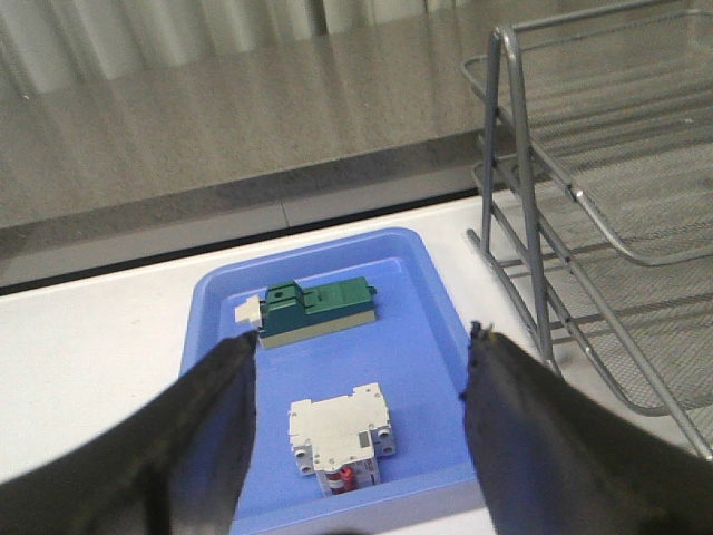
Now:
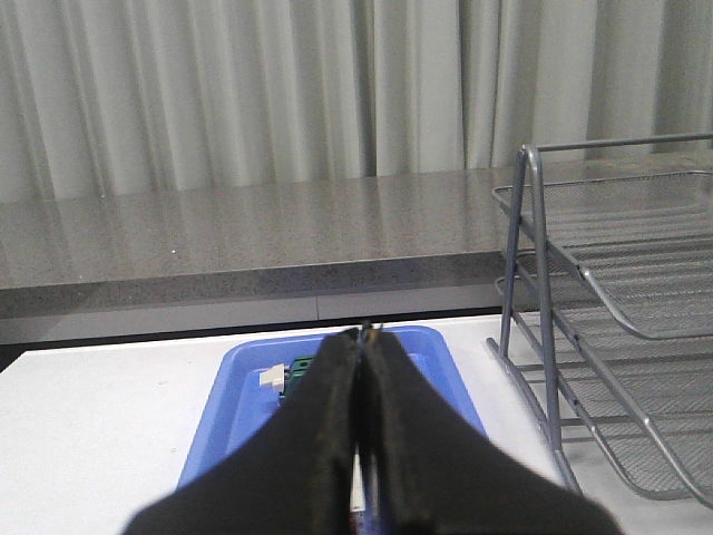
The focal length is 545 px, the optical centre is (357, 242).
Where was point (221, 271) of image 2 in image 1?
[171, 192]
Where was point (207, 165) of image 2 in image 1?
[135, 45]
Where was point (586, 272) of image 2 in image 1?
[579, 192]
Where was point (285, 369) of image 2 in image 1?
[260, 301]
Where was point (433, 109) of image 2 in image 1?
out of view
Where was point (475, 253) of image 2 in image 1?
[447, 136]
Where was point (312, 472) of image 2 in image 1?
on the gripper
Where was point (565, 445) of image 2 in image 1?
[553, 346]
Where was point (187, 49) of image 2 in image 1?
out of view
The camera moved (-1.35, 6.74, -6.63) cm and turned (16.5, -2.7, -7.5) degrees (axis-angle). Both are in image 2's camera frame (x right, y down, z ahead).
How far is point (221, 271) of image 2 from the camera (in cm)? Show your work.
In image 1: (171, 192)
Lens distortion: small
Corrected for the turn = (171, 192) rotated by (-16.5, 2.7, 7.5) degrees = (196, 327)
Disparity in y = 327 - 271 = 56 px
Pixels from centre = 327 - 242 = 85 px
Depth = (focal length * move down - pixels from centre * move ahead) / disparity = (545 * 6.74 - 85 * (-6.63)) / 56 = (3673.3 - (-563.55)) / 56 = 4236.85 / 56 = 75.7 cm
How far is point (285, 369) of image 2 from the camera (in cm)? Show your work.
In image 1: (260, 301)
Lens distortion: small
Corrected for the turn = (260, 301) rotated by (-16.5, 2.7, 7.5) degrees = (262, 455)
Disparity in y = 455 - 369 = 86 px
Pixels from centre = 455 - 242 = 213 px
Depth = (focal length * move down - pixels from centre * move ahead) / disparity = (545 * 6.74 - 213 * (-6.63)) / 86 = (3673.3 - (-1412.19)) / 86 = 5085.49 / 86 = 59.1 cm
